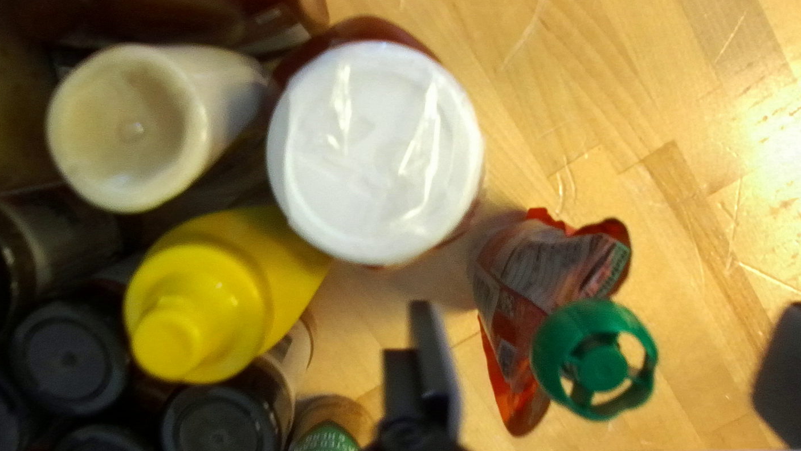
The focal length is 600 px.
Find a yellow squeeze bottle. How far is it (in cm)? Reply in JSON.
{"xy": [228, 278], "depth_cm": 16.3}
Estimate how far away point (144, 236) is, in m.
0.292
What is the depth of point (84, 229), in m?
0.246
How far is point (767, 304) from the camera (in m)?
0.297
